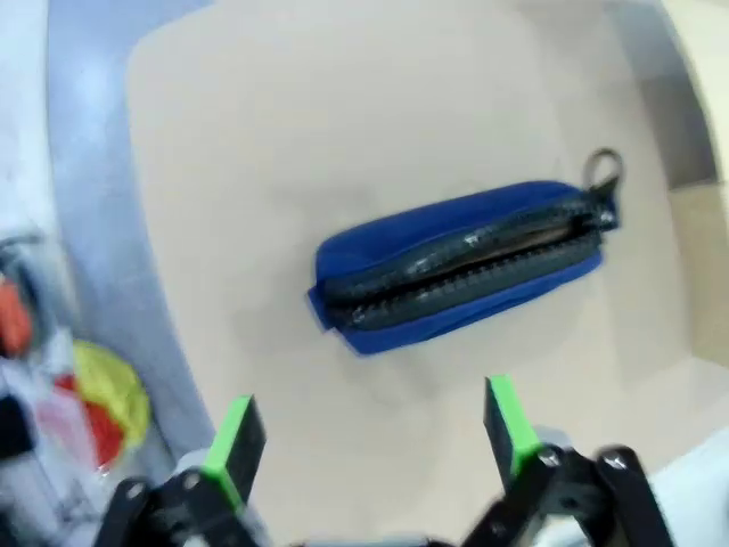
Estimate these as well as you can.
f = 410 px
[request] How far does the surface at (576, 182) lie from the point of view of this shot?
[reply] 33 cm.
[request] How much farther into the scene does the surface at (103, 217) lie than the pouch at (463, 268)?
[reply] 70 cm.
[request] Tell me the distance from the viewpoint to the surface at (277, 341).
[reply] 34 cm.
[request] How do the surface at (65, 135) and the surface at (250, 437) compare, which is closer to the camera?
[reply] The surface at (250, 437).
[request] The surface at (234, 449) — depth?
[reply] 11 cm.
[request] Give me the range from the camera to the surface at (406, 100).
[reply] 33 cm.
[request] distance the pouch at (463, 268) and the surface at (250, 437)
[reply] 17 cm.
